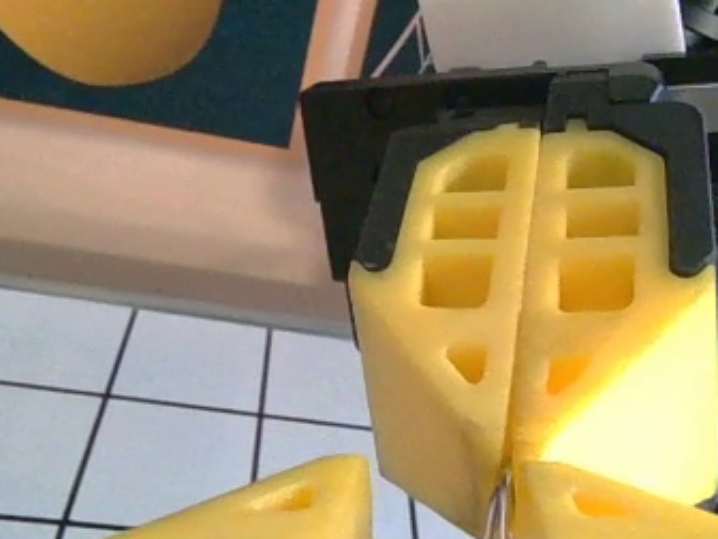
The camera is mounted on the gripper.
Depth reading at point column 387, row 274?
Approx. 4.7 inches.

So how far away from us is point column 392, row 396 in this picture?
Approx. 4.6 inches.

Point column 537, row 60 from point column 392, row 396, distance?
Approx. 3.4 inches.

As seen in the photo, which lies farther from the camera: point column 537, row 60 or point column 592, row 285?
Point column 537, row 60.

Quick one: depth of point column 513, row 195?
Approx. 5.0 inches.

